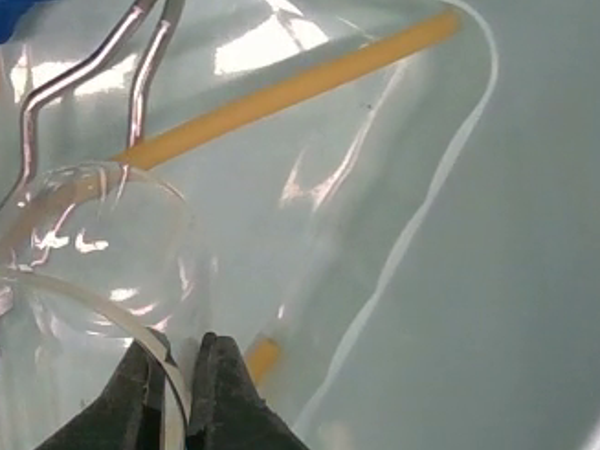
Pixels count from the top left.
1. Let me know whether the surface at (x=415, y=303) is farther from the camera than 50 centimetres.
No.
2. Let me know whether the surface at (x=164, y=419) is farther from the camera than 4.9 centimetres.
Yes.
3. Let me know whether the surface at (x=488, y=135) is farther from the camera than 10 centimetres.
Yes.
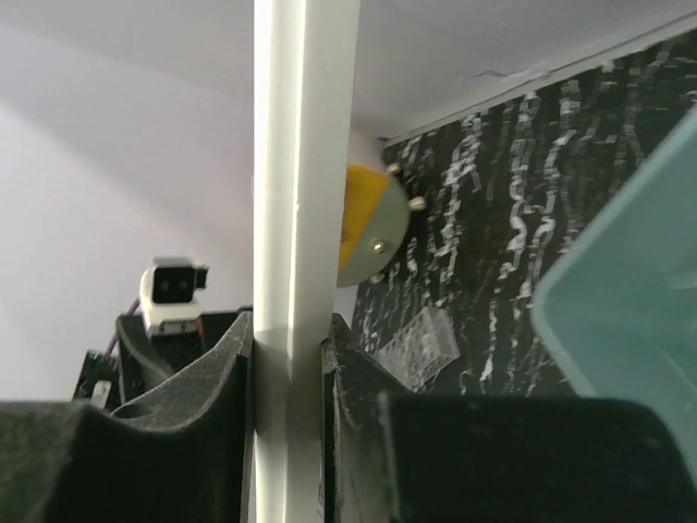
4. Let me know whether the surface at (x=587, y=193) is farther from the camera than 90 centimetres.
No.
5. Let me know whether the surface at (x=150, y=421) is farther from the camera than 11 centimetres.
No.
6. Let me know whether the surface at (x=170, y=392) is farther from the camera than 13 centimetres.
No.
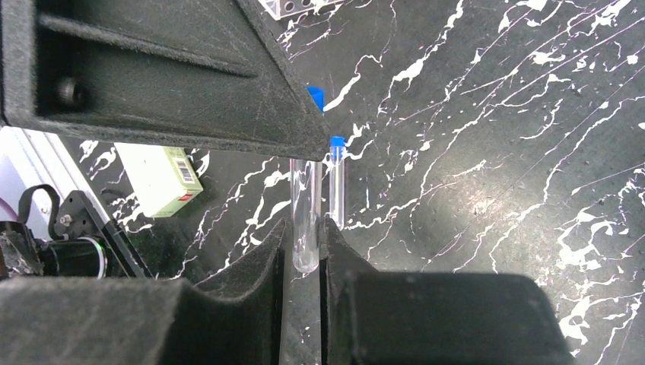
7. Let me know whether the surface at (x=135, y=309) is farther from the camera than 6 centimetres.
No.
8. Let me know whether the surface at (x=255, y=160) is farther from the camera than 60 centimetres.
No.
9. Let me know whether the surface at (x=158, y=231) is farther from the camera than 20 centimetres.
Yes.
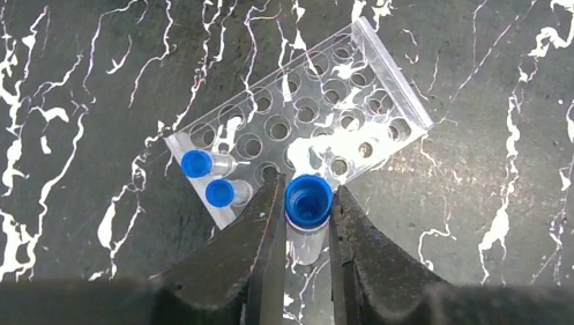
10. Let me know whether the surface at (x=471, y=275) is farther from the camera than 24 centimetres.
Yes.
11. Let me know whether the surface at (x=276, y=58) is farther from the camera than 49 centimetres.
No.
12. Let me know whether the surface at (x=12, y=29) is farther from the camera than 14 centimetres.
Yes.
